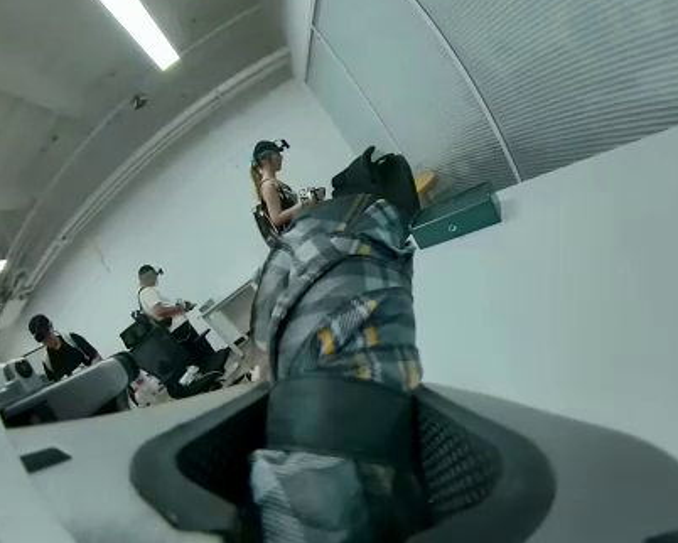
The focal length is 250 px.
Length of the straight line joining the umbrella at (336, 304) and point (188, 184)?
3.46 m

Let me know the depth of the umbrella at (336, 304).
0.09 m

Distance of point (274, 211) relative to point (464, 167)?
1.23 m

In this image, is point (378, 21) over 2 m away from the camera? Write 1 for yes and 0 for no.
0

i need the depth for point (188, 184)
2.80 m

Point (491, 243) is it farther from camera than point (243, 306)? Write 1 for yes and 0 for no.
0

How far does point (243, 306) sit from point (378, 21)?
3.24 m

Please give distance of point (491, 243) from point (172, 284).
3.51 m

